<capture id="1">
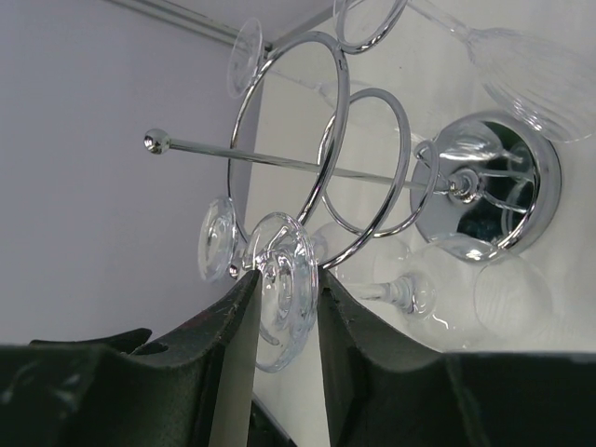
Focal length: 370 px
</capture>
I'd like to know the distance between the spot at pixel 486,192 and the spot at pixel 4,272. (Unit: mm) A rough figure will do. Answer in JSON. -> {"answer_mm": 798}
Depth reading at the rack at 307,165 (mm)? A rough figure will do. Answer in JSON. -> {"answer_mm": 254}
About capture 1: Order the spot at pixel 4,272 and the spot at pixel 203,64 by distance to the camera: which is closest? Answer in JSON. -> {"answer": "spot at pixel 4,272"}
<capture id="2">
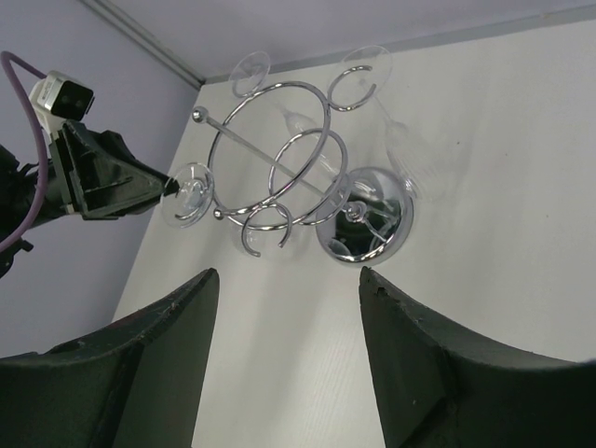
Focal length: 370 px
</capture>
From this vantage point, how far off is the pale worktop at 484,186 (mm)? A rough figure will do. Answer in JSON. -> {"answer_mm": 445}
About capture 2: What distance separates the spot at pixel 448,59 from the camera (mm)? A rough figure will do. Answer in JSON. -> {"answer_mm": 532}
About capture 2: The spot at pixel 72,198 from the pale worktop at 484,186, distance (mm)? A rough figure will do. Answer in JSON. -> {"answer_mm": 461}
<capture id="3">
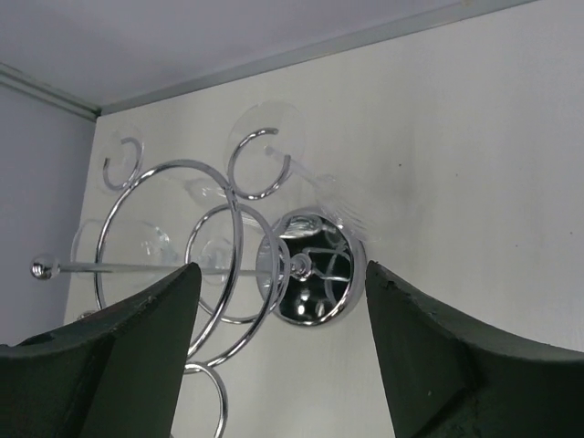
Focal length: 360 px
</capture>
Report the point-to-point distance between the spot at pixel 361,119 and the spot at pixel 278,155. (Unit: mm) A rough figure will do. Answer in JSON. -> {"answer_mm": 124}
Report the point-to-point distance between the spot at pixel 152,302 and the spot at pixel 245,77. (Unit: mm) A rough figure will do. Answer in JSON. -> {"answer_mm": 532}
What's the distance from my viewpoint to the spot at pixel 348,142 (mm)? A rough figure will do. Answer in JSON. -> {"answer_mm": 446}
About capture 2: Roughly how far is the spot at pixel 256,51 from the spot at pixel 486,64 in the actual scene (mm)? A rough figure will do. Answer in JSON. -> {"answer_mm": 466}
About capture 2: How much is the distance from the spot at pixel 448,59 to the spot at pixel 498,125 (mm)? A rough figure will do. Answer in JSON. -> {"answer_mm": 142}
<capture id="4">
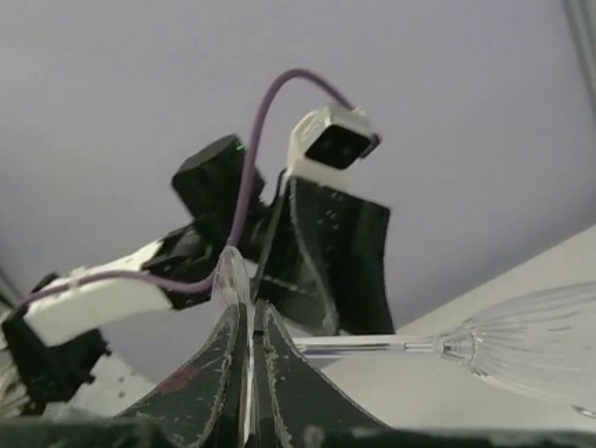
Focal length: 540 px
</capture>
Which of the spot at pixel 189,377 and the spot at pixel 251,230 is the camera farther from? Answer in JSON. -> {"answer": "spot at pixel 251,230"}
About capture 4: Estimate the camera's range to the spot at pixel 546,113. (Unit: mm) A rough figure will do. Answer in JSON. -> {"answer_mm": 926}
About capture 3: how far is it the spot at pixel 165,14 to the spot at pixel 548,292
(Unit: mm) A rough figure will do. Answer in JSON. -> {"answer_mm": 556}
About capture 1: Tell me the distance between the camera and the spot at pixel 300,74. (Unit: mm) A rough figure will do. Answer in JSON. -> {"answer_mm": 674}
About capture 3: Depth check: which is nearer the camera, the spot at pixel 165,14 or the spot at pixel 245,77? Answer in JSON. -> {"answer": "spot at pixel 165,14"}
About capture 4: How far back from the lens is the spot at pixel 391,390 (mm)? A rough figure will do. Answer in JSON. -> {"answer_mm": 843}
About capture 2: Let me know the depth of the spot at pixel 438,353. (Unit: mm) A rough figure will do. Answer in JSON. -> {"answer_mm": 71}
